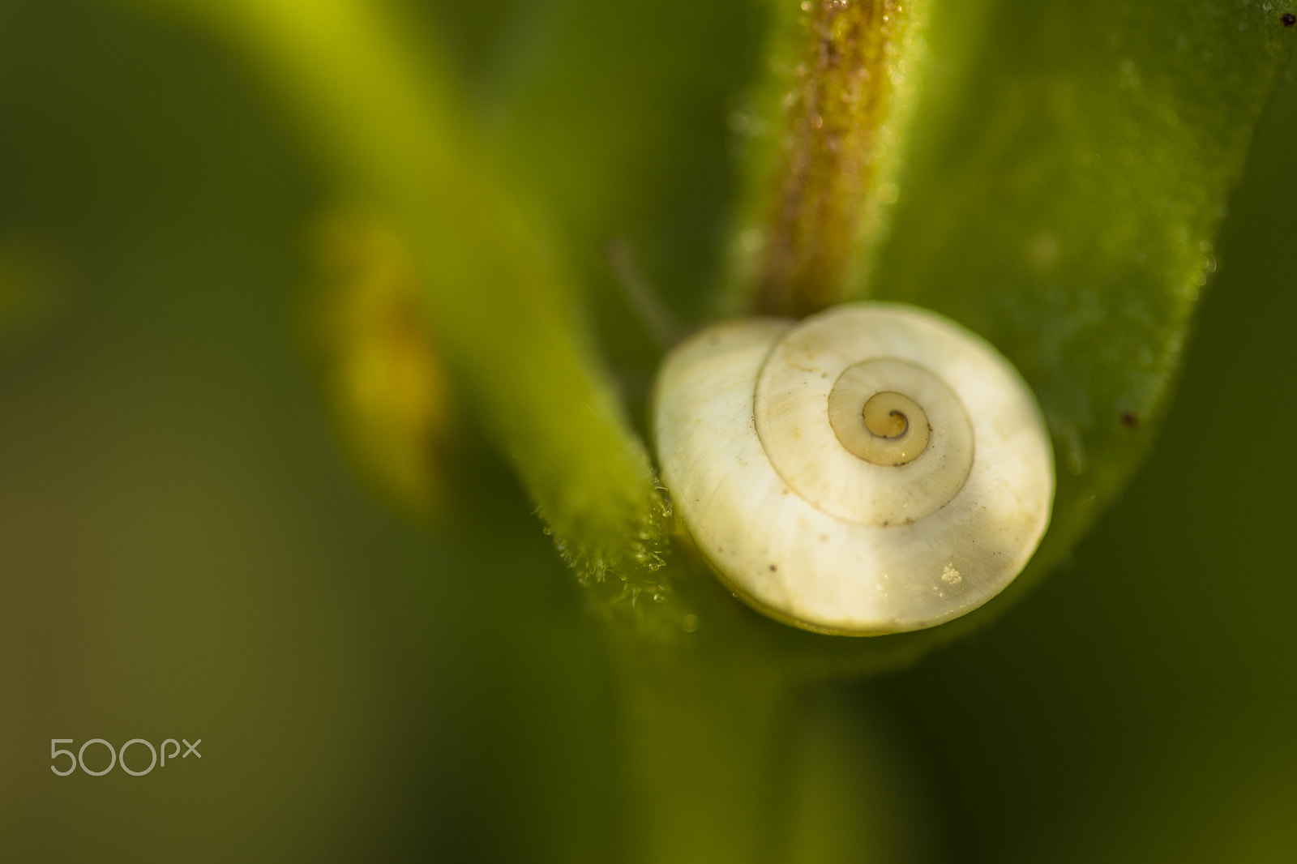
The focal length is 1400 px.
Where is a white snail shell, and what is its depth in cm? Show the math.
Position in the image: (856, 466)
Endpoints: (654, 419), (1047, 513)
Size in the image = sqrt((1047 - 654)**2 + (513 - 419)**2) = 404 px
Physical size ~ 1.2 cm
Distance = focal length * physical size / size in the image = 1400 * 1.2 / 404 = 4.2 cm
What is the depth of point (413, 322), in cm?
5.8
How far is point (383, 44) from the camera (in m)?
0.056
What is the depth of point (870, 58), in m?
0.044
